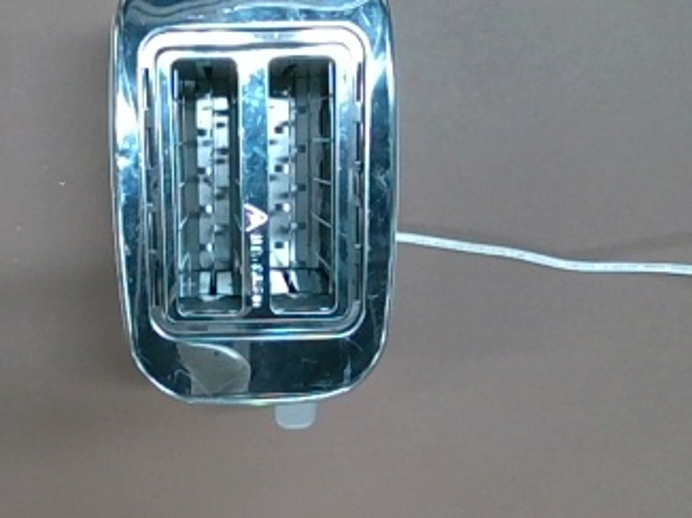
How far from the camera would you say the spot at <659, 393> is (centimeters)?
70.0 centimeters

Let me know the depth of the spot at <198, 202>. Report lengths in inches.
18.9 inches

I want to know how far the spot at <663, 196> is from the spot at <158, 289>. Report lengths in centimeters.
41.9 centimeters

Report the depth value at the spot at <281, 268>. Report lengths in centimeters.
47.6 centimeters

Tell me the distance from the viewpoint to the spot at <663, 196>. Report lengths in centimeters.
67.8 centimeters

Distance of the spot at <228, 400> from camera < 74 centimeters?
yes

